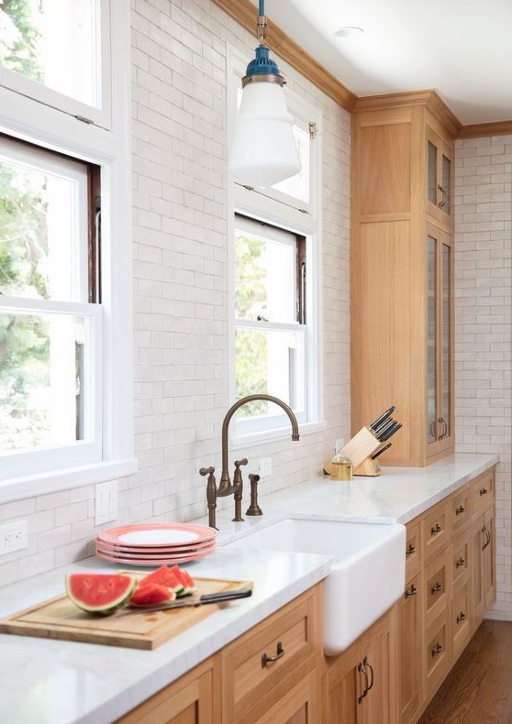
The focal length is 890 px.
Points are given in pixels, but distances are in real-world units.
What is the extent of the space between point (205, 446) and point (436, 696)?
185 cm

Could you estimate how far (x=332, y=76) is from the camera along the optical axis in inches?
178

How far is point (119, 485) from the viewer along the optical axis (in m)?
2.77

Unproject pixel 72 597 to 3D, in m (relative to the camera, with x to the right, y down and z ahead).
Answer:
(-0.39, 0.50, 1.88)

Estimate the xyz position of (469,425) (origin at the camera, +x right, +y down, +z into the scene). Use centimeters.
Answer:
(135, 40, 559)

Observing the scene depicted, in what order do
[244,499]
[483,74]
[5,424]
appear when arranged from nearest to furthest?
1. [5,424]
2. [244,499]
3. [483,74]

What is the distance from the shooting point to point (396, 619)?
327 cm

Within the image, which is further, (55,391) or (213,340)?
(213,340)

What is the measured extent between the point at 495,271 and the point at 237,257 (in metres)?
2.34

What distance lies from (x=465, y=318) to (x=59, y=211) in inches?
139

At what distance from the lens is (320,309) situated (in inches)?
178

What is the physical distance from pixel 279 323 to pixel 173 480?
125cm

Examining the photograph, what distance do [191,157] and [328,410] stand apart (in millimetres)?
1811

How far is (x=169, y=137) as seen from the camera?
3.09 metres

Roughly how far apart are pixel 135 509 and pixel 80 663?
122cm

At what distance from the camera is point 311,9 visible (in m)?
3.66

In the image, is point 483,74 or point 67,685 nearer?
point 67,685

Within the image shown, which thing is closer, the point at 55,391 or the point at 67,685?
the point at 67,685

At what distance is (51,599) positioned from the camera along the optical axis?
6.63 feet

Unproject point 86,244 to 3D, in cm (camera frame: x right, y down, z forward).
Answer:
(-52, -36, 272)

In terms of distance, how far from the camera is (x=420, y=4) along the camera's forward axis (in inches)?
144

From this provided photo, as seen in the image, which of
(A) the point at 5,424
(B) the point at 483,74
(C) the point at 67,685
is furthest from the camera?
(B) the point at 483,74

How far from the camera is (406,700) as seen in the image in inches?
139
